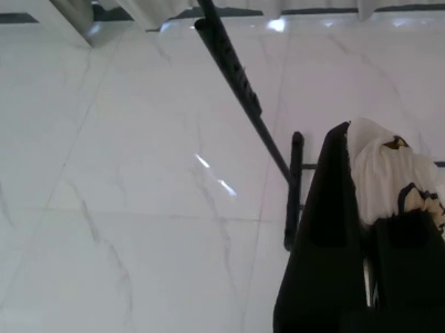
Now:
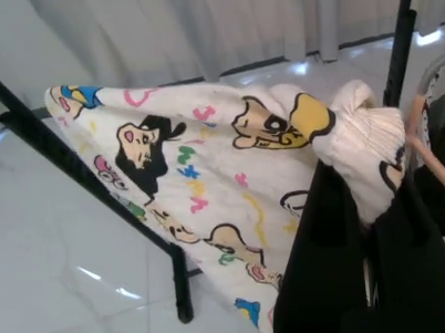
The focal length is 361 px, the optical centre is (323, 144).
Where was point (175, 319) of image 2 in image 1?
[281, 244]
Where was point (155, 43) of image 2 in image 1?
out of view
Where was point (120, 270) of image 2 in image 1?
[241, 181]
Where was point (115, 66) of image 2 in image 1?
out of view
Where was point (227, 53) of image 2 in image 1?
out of view
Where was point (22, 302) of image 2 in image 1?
[161, 181]
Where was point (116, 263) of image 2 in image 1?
[239, 174]
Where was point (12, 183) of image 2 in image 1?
[168, 72]
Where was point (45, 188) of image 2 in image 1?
[192, 85]
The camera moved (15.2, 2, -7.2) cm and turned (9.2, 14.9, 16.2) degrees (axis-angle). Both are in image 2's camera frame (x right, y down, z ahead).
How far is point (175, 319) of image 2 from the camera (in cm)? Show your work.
In image 1: (281, 244)
Lens distortion: small
Without the rotation = (281, 244) rotated by (-9.2, -14.9, -16.2) degrees = (219, 341)
Shift in x = 219 - 175 = 44 px
Pixels from centre = 219 - 323 = -104 px
Depth = (focal length * move right - pixels from centre * move ahead) / shift = (361 * 15.2 - (-104) * (-7.2)) / 44 = (5487.2 - 748.8) / 44 = 4738.4 / 44 = 107.7 cm
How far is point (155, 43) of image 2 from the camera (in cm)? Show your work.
In image 1: out of view, so can't triangulate
Estimated depth: about 144.0 cm
